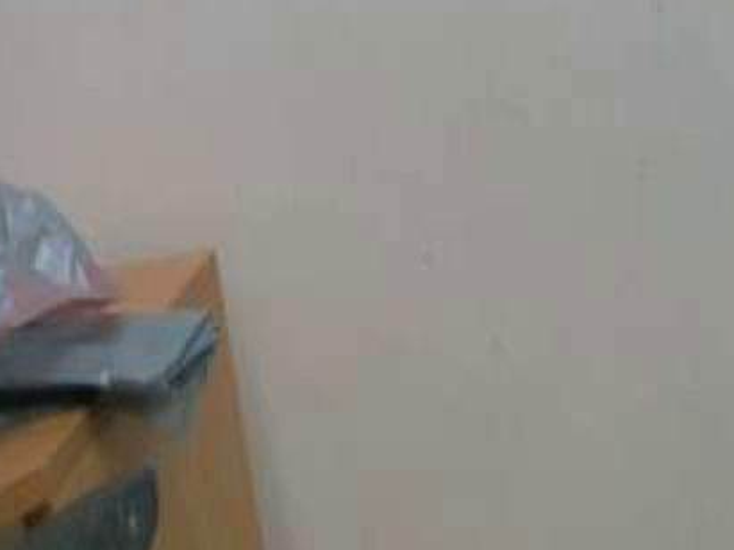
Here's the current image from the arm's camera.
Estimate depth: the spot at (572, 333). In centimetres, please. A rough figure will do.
71 centimetres
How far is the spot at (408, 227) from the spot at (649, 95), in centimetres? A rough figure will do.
20 centimetres
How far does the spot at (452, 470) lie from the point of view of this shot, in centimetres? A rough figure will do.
74 centimetres
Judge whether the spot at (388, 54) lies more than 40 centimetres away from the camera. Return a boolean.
True
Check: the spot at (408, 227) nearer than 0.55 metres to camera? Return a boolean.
False
